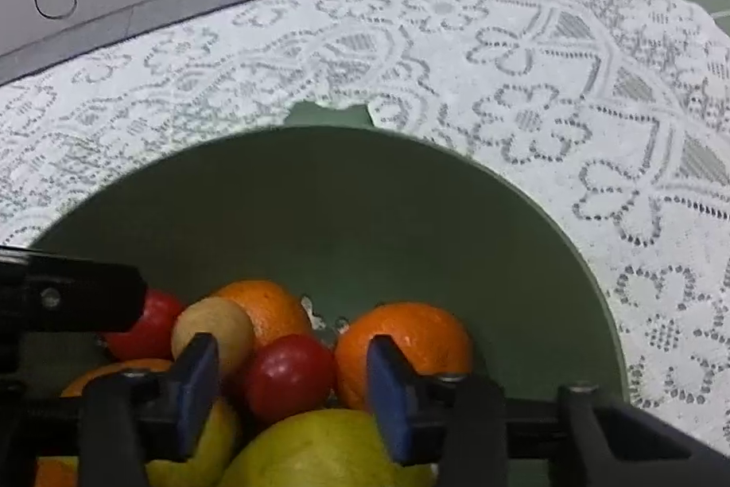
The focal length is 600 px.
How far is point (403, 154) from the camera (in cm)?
19.2
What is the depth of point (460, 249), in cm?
19.1
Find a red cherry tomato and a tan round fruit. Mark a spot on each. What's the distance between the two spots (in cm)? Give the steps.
Red cherry tomato: pixel (287, 379), depth ≈ 18.0 cm
Tan round fruit: pixel (212, 315), depth ≈ 18.7 cm
Gap in the image plane ≈ 3.1 cm
Depth gap = 18.7 - 18.0 = 0.7 cm
Straight-line distance = sqrt(gap in the image plane^2 + depth gap^2) = sqrt(3.1^2 + 0.7^2) = 3.2 cm
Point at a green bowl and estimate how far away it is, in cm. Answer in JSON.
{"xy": [331, 207], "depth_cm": 21.7}
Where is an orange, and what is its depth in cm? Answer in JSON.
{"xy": [432, 340], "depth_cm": 18.2}
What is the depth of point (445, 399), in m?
0.10
